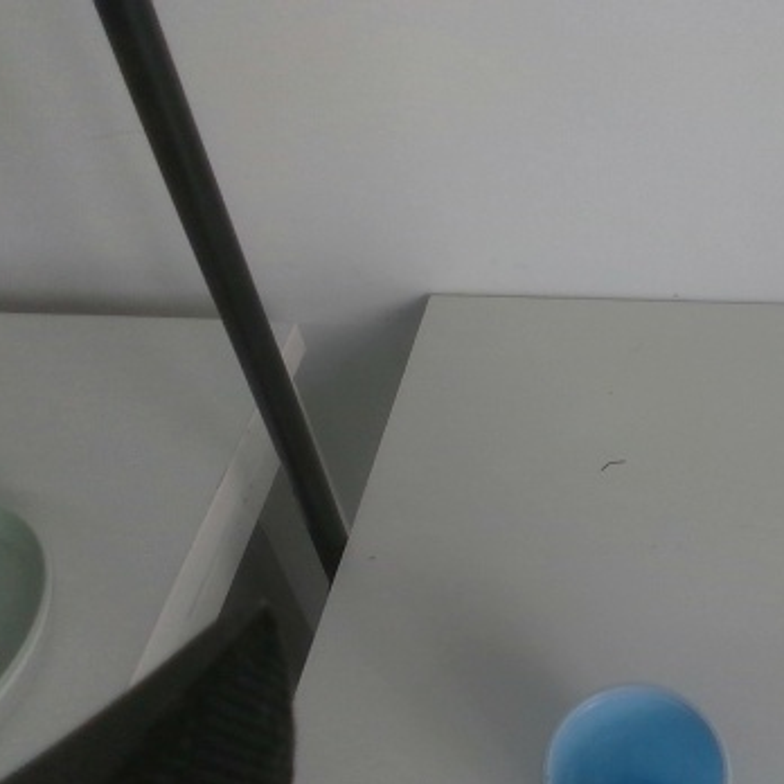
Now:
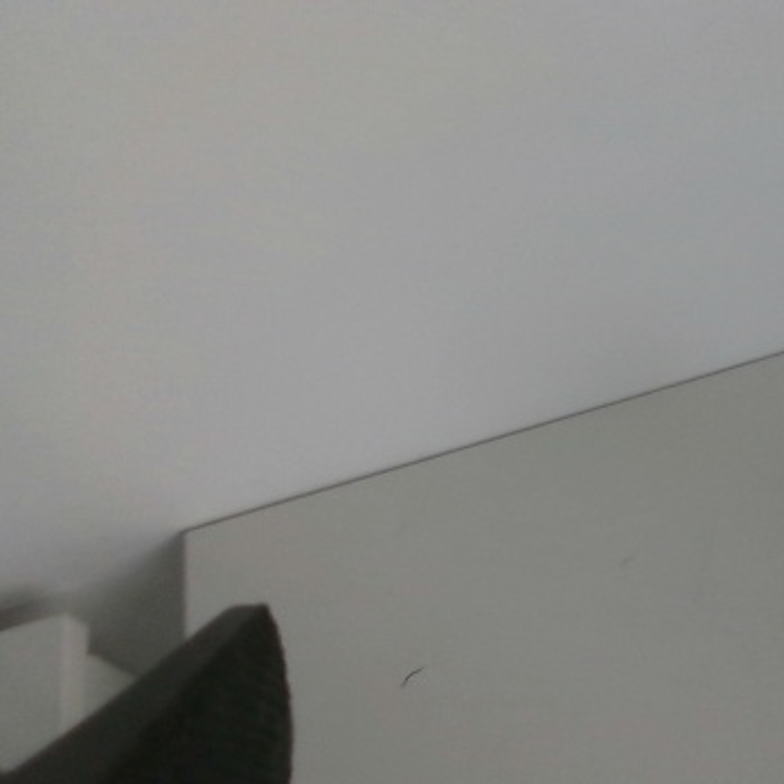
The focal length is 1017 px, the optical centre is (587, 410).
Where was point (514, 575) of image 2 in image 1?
[739, 414]
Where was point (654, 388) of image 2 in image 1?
out of view
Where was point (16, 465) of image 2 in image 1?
[338, 148]
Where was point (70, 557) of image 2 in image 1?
[323, 279]
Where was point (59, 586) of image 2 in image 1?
[295, 310]
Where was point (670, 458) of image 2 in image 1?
out of view
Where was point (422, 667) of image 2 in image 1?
[627, 461]
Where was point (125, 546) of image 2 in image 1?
[374, 286]
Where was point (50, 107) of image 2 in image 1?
out of view
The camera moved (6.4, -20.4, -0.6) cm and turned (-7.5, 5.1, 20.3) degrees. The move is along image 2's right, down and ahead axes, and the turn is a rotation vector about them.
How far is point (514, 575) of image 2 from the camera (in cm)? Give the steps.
In image 1: (739, 414)
Lens distortion: small
With the camera's turn undone = (739, 414) rotated by (7.5, -5.1, -20.3) degrees = (619, 246)
Parallax in y = 246 - 575 = -329 px
Pixels from centre = 246 - 410 = -164 px
Depth = (focal length × move down - pixels from centre × move ahead) / parallax = (1017 × (-20.4) - (-164) × (-0.6)) / (-329) = (-20746.8 - 98.4) / (-329) = -20845.2 / (-329) = 63.4 cm
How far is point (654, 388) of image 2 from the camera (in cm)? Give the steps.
In image 1: out of view, so can't triangulate
Estimated depth ≈ 68.0 cm
